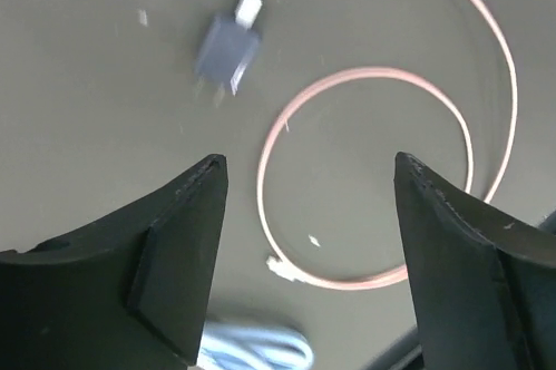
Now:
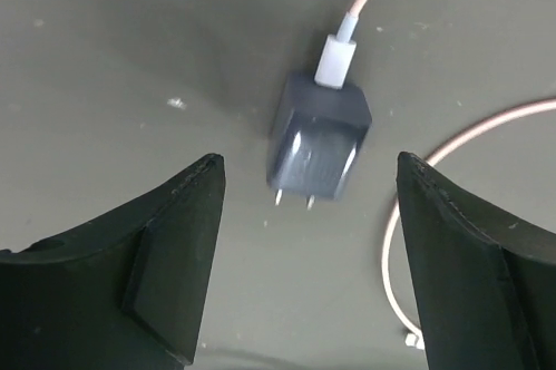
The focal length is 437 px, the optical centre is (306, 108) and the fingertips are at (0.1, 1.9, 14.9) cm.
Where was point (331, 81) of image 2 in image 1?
[244, 22]
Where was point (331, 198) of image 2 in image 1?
[231, 88]
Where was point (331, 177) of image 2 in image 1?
[233, 74]
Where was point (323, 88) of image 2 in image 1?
[238, 26]
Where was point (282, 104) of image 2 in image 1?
[209, 31]
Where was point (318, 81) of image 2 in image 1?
[236, 18]
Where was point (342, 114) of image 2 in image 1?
[247, 46]
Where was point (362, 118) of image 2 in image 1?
[259, 51]
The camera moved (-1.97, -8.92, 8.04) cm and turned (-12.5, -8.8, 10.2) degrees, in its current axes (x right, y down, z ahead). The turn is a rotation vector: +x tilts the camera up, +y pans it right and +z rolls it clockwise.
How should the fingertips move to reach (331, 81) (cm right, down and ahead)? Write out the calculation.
In image 1: (244, 22)
Lens distortion: small
With the camera's turn undone = (244, 22) rotated by (12.5, 8.8, -10.2) degrees = (286, -74)
Disparity in y = -74 − 81 = -155 px
Pixels from centre = -74 − 108 = -182 px
Depth = (focal length × move down − pixels from centre × move ahead) / disparity = (437 × (-8.92) − (-182) × 8.04) / (-155) = (-3898.04 − (-1463.28)) / (-155) = -2434.76 / (-155) = 15.7 cm
Right of the camera = (x − centre x) × depth / focal length = (331 − 306) × 15.7 / 437 = 0.9 cm
Down from the camera = (y − centre y) × depth / focal length = (81 − 108) × 15.7 / 437 = -1.0 cm
Offset = (right, down, depth) − fingertips = (0.9, -1.0, 15.7) − (0.1, 1.9, 14.9) = (0.8, -2.9, 0.8) cm
Would the fingertips close on that exact spot? no
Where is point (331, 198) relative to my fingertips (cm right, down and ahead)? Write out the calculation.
In image 1: (231, 88)
Lens distortion: small
With the camera's turn undone = (231, 88) rotated by (12.5, 8.8, -10.2) degrees = (286, -1)
Disparity in y = -1 − 198 = -199 px
Pixels from centre = -1 − 108 = -109 px
Depth = (focal length × move down − pixels from centre × move ahead) / disparity = (437 × (-8.92) − (-109) × 8.04) / (-199) = (-3898.04 − (-876.36)) / (-199) = -3021.68 / (-199) = 15.2 cm
Right of the camera = (x − centre x) × depth / focal length = (331 − 306) × 15.2 / 437 = 0.9 cm
Down from the camera = (y − centre y) × depth / focal length = (198 − 108) × 15.2 / 437 = 3.1 cm
Offset = (right, down, depth) − fingertips = (0.9, 3.1, 15.2) − (0.1, 1.9, 14.9) = (0.8, 1.2, 0.3) cm
Would the fingertips close on that exact spot? maybe
